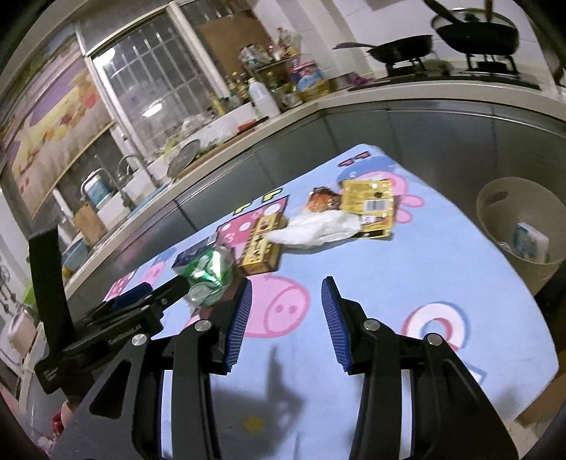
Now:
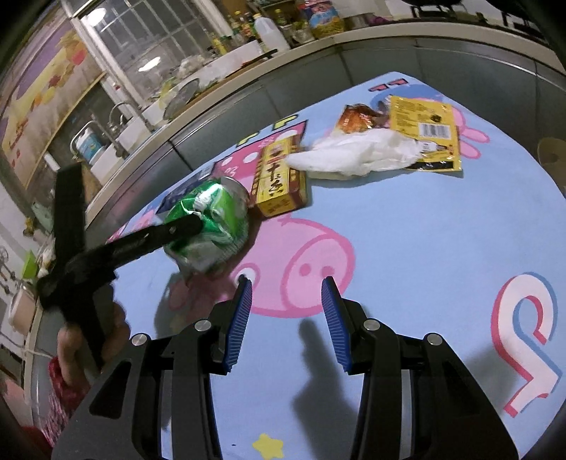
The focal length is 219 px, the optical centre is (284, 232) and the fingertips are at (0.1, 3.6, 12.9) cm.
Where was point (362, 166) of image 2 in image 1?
[318, 239]
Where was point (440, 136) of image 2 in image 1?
[380, 209]
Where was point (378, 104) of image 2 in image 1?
[339, 183]
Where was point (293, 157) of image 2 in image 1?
[272, 233]
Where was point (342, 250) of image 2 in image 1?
[304, 296]
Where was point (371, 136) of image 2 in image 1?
[326, 216]
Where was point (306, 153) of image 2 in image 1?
[281, 230]
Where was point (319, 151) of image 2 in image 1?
[290, 229]
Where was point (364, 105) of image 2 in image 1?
[326, 187]
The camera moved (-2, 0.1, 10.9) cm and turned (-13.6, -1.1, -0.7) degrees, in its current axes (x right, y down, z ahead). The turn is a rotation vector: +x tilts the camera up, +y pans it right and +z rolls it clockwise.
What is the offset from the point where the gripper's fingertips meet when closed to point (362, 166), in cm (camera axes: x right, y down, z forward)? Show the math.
Same point in image 1: (318, 239)
Lens distortion: too large to triangulate
Depth by eye ≈ 19.4 cm
Right of the camera ≈ 7.4 cm
Down from the camera ≈ -6.3 cm
From the fingertips = (right, down, depth) − fingertips = (7.4, -6.3, 19.4) − (0.1, 3.6, 12.9) = (7.3, -9.9, 6.5) cm
Between the fingers? no
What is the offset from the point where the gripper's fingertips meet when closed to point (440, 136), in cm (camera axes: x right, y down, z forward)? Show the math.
Same point in image 1: (380, 209)
Lens distortion: too large to triangulate
Depth by eye ≈ 17.2 cm
Right of the camera ≈ 16.6 cm
Down from the camera ≈ -10.1 cm
From the fingertips = (right, down, depth) − fingertips = (16.6, -10.1, 17.2) − (0.1, 3.6, 12.9) = (16.5, -13.7, 4.3) cm
Between the fingers? no
